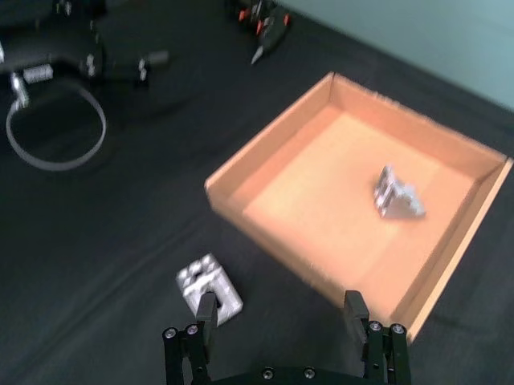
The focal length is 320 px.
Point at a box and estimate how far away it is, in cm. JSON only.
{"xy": [265, 234], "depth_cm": 26.2}
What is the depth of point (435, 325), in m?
0.251
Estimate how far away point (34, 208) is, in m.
0.321
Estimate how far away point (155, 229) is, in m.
0.304
